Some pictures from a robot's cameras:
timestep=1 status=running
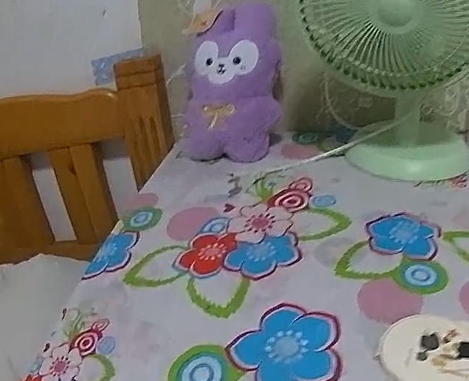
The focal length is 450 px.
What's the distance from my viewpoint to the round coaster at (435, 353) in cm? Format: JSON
{"answer_cm": 27.2}
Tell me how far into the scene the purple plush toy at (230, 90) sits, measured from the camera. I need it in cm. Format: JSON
{"answer_cm": 58.8}
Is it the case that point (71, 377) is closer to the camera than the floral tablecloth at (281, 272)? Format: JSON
{"answer": true}
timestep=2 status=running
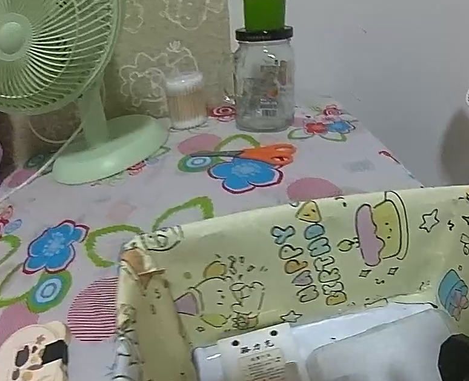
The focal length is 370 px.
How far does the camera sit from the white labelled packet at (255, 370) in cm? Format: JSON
{"answer_cm": 18.0}
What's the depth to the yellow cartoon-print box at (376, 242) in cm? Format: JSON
{"answer_cm": 19.1}
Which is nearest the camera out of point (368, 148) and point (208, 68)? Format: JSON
{"answer": "point (368, 148)"}
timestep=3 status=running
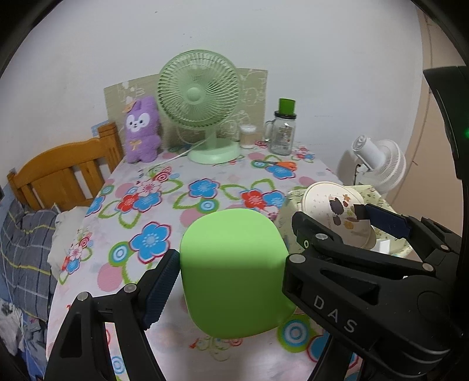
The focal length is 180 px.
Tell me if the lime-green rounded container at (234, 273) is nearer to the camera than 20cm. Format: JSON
{"answer": true}
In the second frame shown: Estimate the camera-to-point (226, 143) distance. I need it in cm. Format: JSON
{"answer_cm": 49.0}
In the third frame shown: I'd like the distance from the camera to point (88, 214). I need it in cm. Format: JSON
{"answer_cm": 34.4}
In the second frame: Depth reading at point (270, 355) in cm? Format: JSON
{"answer_cm": 18.5}
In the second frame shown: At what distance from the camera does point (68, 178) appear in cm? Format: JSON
{"answer_cm": 46.4}
